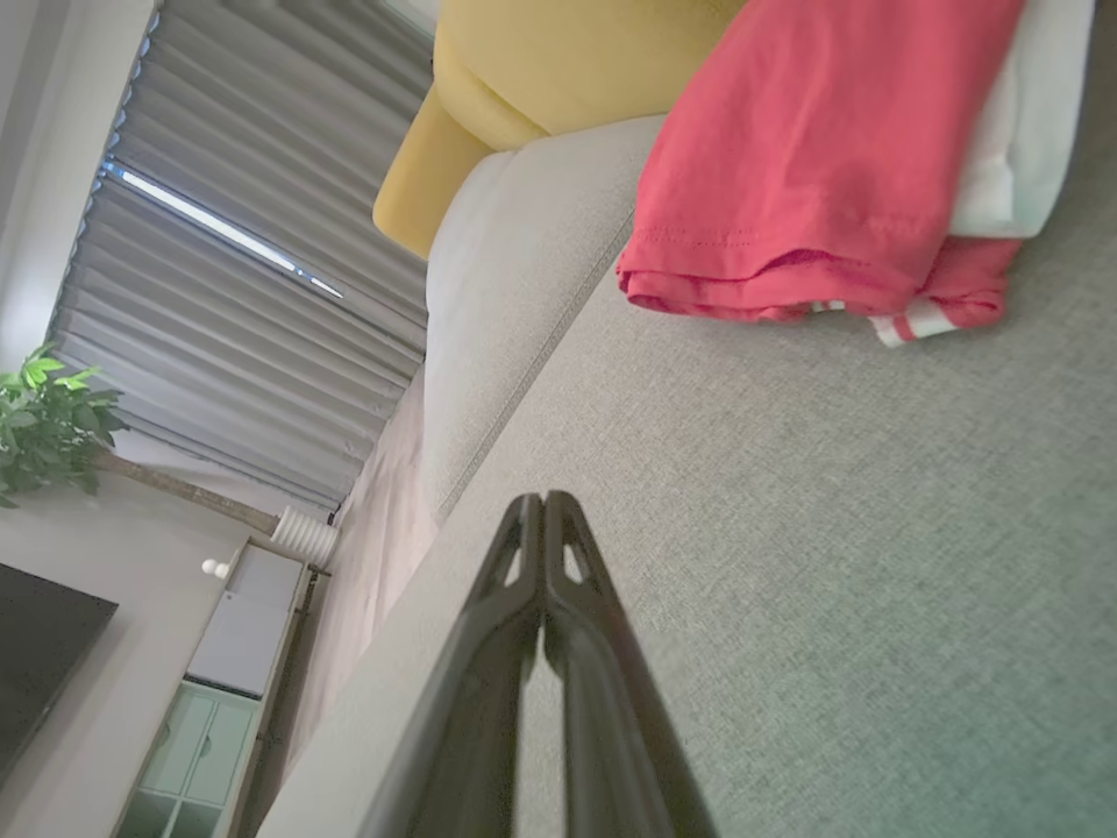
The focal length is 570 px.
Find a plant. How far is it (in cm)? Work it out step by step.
Position in the image: (42, 420)
Opposite edges: (27, 356), (50, 485)
Size in the image = √((50 - 27)² + (485 - 356)²) = 131 px
True size ≈ 66.4 cm
Depth = focal length · true size / size in the image = 570 · 66.4 / 131 = 288.9 cm
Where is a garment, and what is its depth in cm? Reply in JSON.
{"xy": [802, 167], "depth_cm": 17.0}
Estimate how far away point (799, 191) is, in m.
0.168
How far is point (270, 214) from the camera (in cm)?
326.7
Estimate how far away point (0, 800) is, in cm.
181.9
